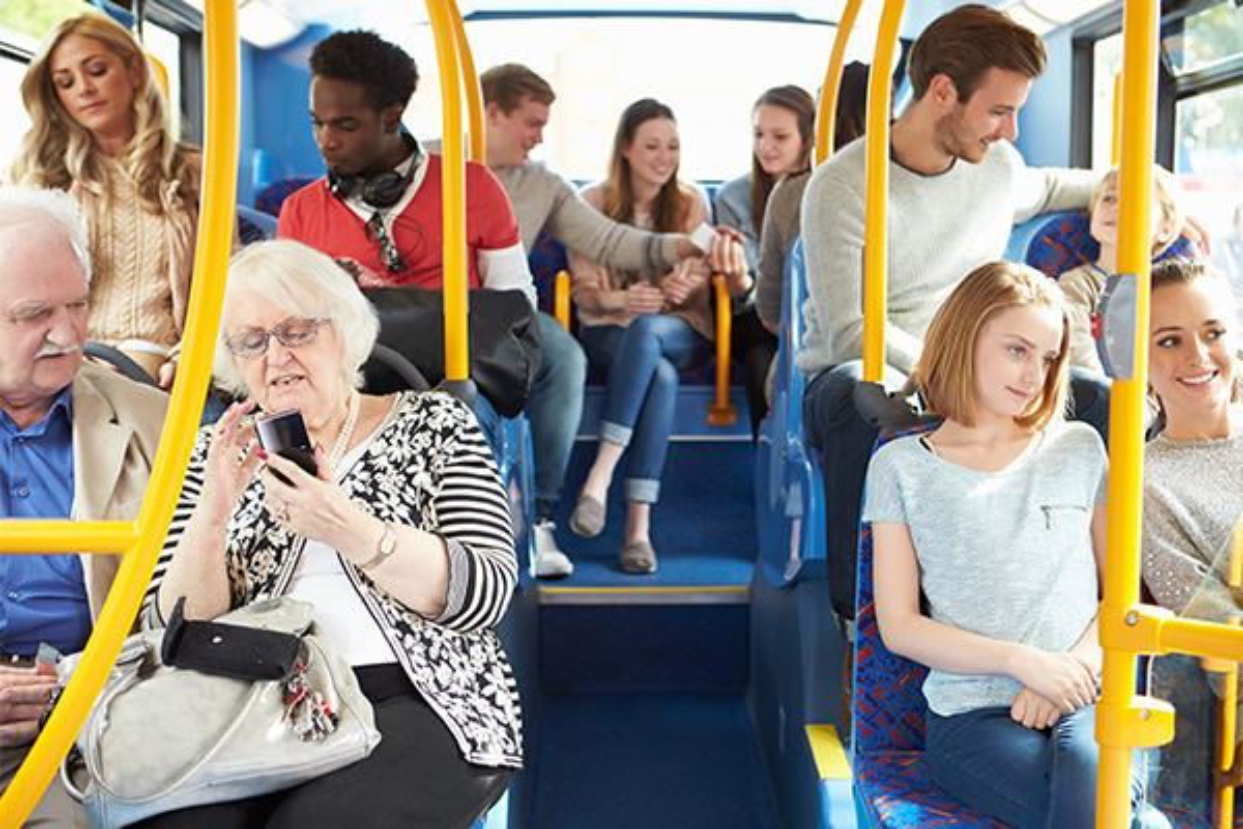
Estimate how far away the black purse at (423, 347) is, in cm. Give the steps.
Edges: (364, 366), (539, 365)
Physical size ≈ 35.4 cm
Apparent size = √((539 - 364)² + (366 - 365)²) = 175 px
Focal length ≈ 1200 px
Depth = focal length × physical size / apparent size = 1200 × 35.4 / 175 = 242.7 cm
